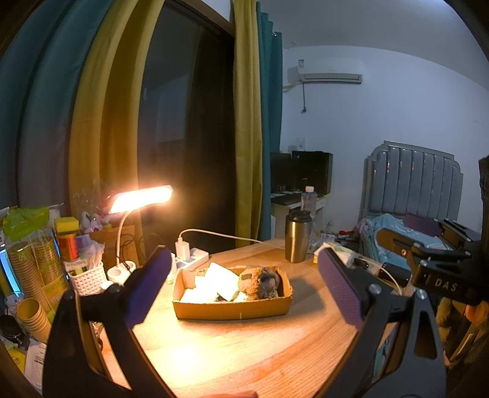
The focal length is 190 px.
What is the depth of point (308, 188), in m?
0.70
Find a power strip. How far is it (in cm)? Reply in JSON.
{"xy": [194, 256], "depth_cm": 59.5}
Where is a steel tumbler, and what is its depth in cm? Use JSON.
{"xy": [298, 236], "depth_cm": 56.5}
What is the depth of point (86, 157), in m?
0.42
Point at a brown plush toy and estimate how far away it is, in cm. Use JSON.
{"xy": [257, 280], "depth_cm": 38.4}
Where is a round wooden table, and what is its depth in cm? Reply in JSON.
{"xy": [244, 352], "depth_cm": 26.5}
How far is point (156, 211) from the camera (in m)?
0.86
